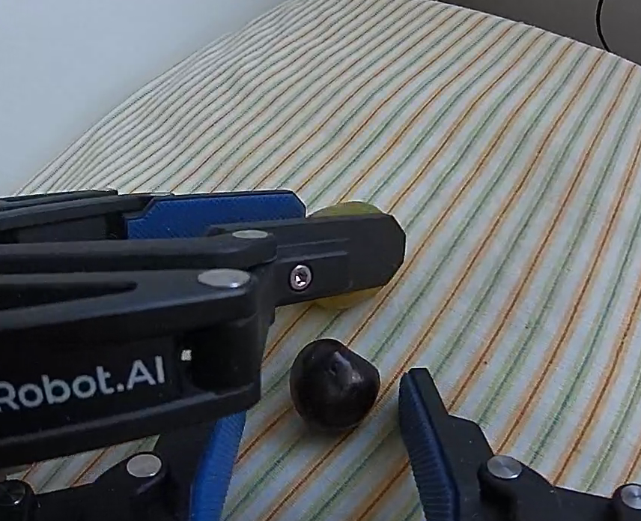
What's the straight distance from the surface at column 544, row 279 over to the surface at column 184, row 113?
201 millimetres

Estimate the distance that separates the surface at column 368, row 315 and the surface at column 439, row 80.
128 millimetres

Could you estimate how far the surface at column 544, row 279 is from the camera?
134 millimetres

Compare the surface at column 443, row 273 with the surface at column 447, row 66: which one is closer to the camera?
The surface at column 443, row 273

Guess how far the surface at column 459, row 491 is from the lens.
72 millimetres

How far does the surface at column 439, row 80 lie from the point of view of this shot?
206 millimetres

